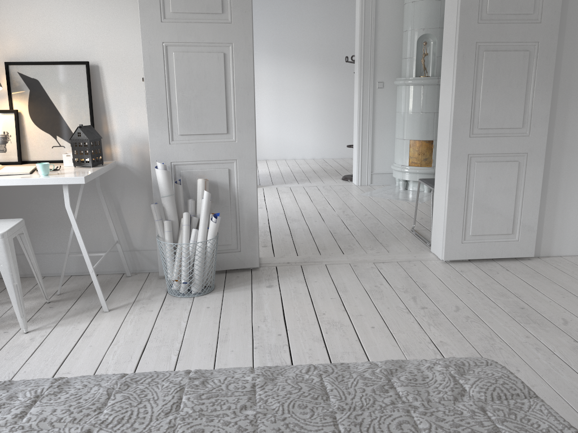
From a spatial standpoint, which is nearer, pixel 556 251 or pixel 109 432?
pixel 109 432

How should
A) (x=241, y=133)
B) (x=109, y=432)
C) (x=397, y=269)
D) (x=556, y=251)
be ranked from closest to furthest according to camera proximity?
(x=109, y=432)
(x=241, y=133)
(x=397, y=269)
(x=556, y=251)

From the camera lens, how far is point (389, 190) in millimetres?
6189

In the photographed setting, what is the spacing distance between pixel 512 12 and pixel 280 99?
237 inches

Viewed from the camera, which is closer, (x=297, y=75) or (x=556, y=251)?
(x=556, y=251)

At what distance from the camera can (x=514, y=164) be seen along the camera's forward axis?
3.41 meters

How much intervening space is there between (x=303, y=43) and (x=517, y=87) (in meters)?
5.98

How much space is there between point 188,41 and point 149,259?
4.77 feet

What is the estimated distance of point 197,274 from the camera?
9.75 feet

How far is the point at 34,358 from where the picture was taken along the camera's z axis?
2329mm

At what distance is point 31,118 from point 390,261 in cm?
255

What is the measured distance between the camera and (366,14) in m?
6.05

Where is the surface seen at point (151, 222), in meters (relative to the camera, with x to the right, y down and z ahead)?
(-0.93, 0.05, 3.37)

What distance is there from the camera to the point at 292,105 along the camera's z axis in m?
8.96

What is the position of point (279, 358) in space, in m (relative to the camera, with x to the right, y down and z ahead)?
(-0.05, 0.66, 2.30)

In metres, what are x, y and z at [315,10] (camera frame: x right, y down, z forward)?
(0.46, -3.51, 8.62)

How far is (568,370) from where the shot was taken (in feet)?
7.14

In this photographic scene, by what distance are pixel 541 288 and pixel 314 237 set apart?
1.79 m

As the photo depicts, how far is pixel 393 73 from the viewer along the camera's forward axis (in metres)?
6.24

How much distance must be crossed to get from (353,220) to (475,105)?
1.75m

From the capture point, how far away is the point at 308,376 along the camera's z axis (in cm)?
107

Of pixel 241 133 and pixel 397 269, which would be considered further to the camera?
pixel 397 269

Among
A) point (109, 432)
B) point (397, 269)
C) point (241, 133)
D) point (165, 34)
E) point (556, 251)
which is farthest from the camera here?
point (556, 251)
